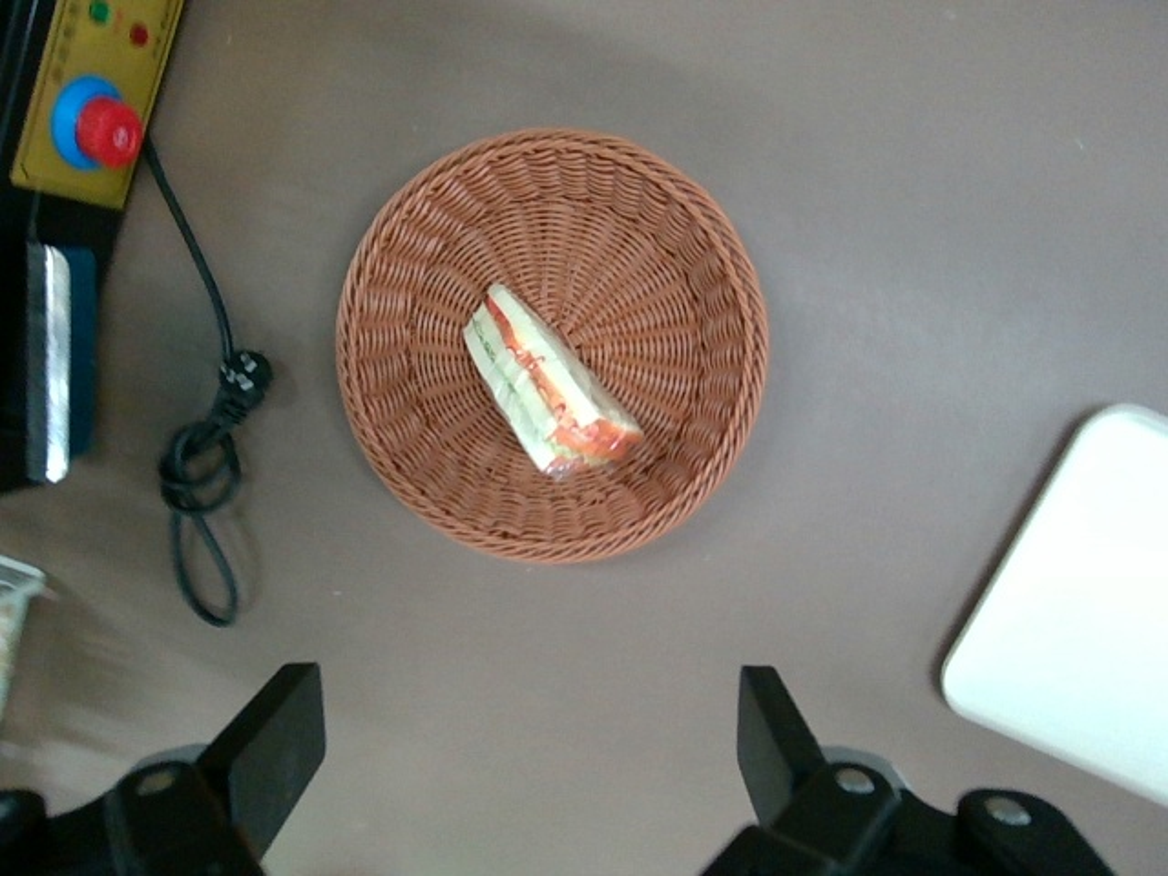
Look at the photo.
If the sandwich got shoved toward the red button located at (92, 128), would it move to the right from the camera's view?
no
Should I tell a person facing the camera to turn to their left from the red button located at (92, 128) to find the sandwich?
yes
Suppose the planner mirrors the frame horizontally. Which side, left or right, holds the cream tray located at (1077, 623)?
left
